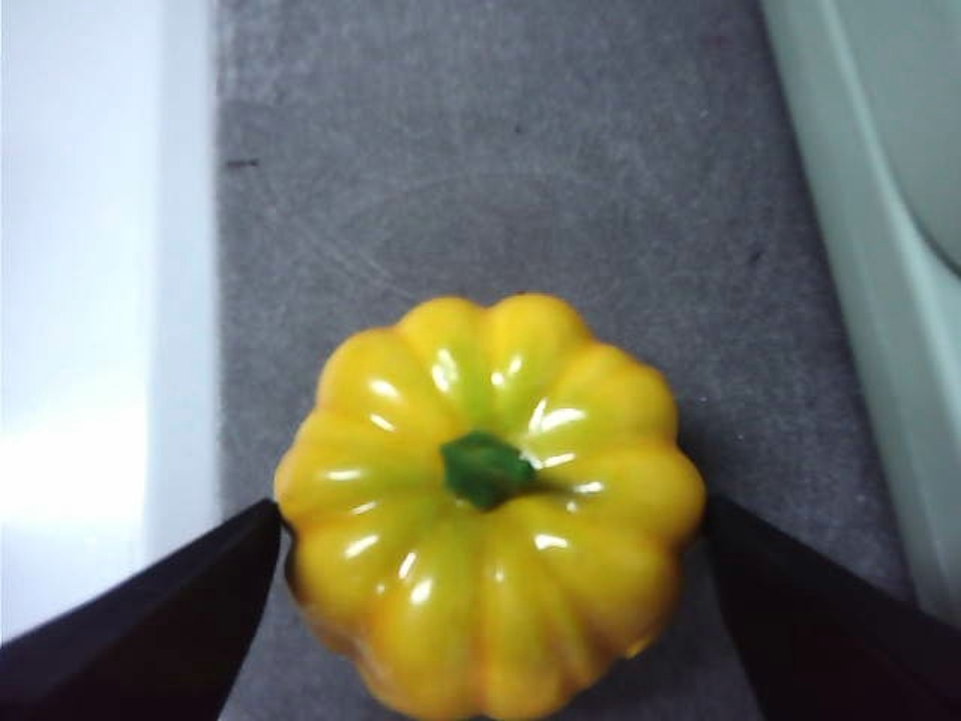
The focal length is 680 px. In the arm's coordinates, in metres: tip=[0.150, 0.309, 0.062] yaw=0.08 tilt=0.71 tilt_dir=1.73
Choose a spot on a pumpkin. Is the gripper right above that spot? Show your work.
Pumpkin: at (488, 497)
Going straight down, the gripper lands at: (497, 521)
Offset right in the picture: about 0.000 m
Offset up in the picture: about 0.001 m
Picture right, in the arm's axes = (cos(yaw), sin(yaw)) = (cos(0.08), sin(0.08)) = (0.997, 0.080)
Picture up, in the arm's axes = (-sin(yaw), cos(yaw)) = (-0.080, 0.997)
Move = offset right * picture right + offset up * picture up = 0.000 * (0.997, 0.080) + 0.001 * (-0.080, 0.997) = (0.000, 0.001) m
New position = tip + move = (0.150, 0.309) + (0.000, 0.001) = (0.150, 0.310) m
Length of the move = sqrt(0.000^2 + 0.001^2) = 0.001 m
Lined up (within 0.02 m)? 0.001 < 0.02, so yes
